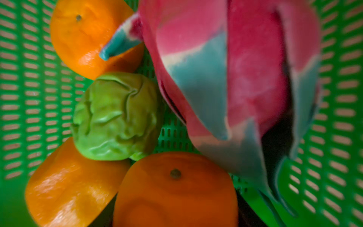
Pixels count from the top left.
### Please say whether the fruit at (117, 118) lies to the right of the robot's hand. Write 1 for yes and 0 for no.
0

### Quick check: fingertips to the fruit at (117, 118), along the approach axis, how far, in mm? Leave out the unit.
7

